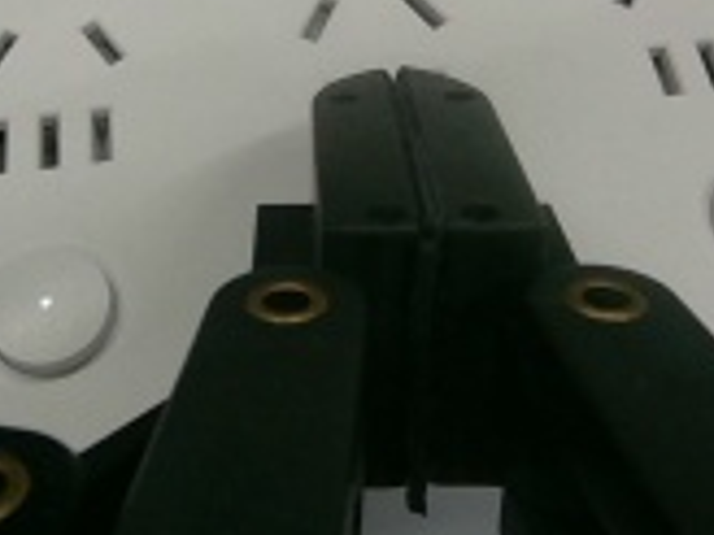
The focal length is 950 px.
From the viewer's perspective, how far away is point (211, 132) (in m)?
0.114

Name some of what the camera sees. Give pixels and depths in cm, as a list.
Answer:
- round buttons (54, 310): 10.2 cm

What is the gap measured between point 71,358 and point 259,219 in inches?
0.98

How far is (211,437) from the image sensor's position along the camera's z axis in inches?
2.50

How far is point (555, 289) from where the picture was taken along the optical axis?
8.0 centimetres

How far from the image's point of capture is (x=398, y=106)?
100mm

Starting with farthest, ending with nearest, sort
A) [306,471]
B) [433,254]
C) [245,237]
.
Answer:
[245,237]
[433,254]
[306,471]

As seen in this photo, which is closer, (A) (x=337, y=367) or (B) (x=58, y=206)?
(A) (x=337, y=367)

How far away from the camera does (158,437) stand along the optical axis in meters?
0.063

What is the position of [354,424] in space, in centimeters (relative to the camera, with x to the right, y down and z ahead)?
(0.0, 1.1, 6.6)

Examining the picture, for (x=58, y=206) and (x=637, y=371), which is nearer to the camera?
(x=637, y=371)

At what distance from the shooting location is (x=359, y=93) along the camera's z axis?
0.353ft

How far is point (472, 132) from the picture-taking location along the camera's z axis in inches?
3.69

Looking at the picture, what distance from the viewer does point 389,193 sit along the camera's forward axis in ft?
0.282

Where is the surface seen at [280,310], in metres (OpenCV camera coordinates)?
(-0.006, 0.004, 0.079)
